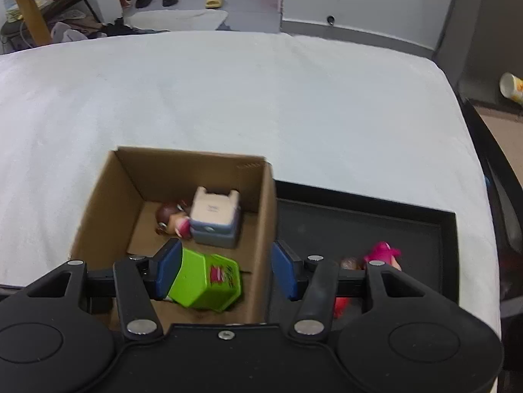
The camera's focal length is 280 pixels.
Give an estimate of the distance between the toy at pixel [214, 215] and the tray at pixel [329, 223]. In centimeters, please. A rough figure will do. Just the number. 13
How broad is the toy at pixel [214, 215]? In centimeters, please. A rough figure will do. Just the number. 5
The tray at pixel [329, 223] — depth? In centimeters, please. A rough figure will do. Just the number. 30
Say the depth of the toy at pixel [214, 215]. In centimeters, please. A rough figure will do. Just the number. 26
